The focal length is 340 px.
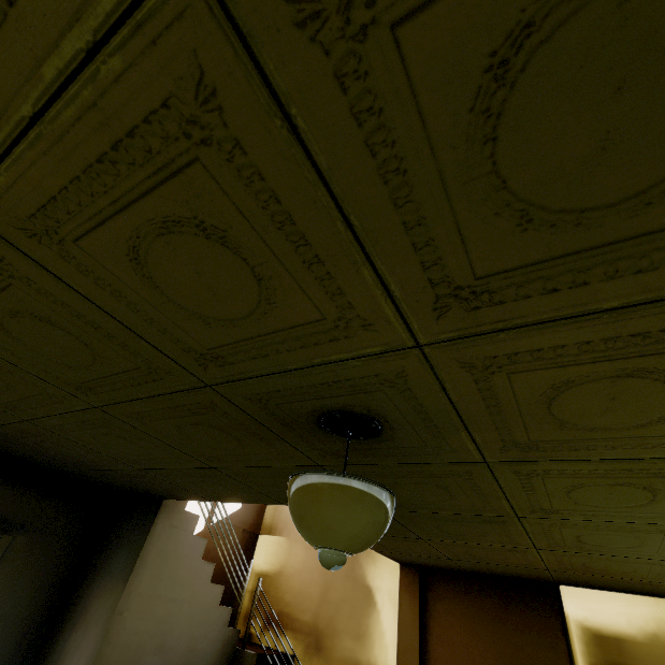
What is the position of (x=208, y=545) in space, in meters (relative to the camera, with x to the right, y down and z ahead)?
(-2.06, 3.53, 5.70)

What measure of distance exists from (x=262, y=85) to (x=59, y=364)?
5.68 ft

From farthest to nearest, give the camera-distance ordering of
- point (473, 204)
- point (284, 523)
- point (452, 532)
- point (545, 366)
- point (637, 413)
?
1. point (284, 523)
2. point (452, 532)
3. point (637, 413)
4. point (545, 366)
5. point (473, 204)

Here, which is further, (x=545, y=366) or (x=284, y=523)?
(x=284, y=523)

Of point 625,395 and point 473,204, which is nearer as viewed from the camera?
point 473,204

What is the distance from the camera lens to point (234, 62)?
599 millimetres

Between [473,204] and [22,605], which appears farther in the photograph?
[22,605]

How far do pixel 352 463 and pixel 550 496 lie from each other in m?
1.13

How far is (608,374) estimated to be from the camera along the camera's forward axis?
3.53ft

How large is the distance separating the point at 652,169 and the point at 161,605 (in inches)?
213

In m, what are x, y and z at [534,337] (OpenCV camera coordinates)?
(0.59, 0.02, 1.01)

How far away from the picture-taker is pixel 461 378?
4.01 ft

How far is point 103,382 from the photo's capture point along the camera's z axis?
1768 millimetres

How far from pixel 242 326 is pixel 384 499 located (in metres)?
0.85

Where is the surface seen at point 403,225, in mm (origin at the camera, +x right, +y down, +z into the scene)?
(162, -247, 791)

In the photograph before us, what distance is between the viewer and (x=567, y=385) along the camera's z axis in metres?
1.15

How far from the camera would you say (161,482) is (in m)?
3.47

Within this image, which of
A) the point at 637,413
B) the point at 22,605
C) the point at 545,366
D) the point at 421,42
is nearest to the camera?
the point at 421,42

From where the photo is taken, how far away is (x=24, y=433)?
2850mm

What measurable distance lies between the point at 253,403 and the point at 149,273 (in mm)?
820

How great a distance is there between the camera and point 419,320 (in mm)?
1027

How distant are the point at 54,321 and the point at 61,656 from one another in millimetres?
4328

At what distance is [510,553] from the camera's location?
3.31 m
